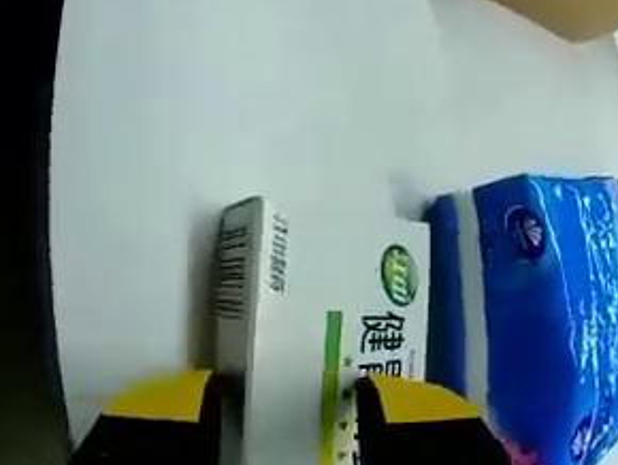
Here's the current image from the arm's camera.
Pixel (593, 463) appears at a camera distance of 0.155m.
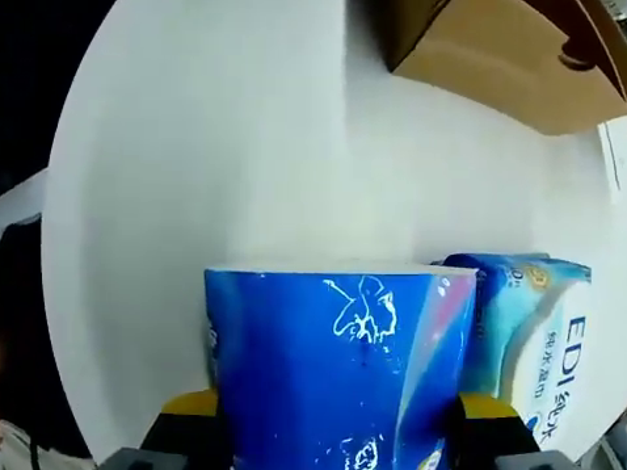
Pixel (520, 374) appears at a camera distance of 0.082m.
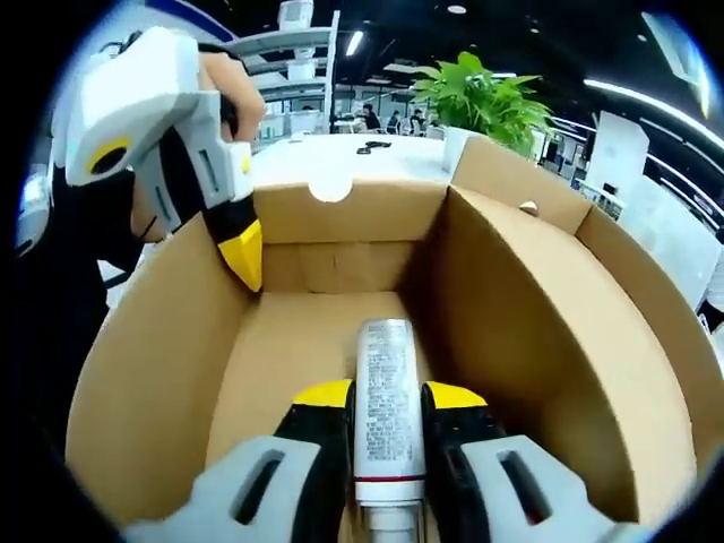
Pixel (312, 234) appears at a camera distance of 0.156m.
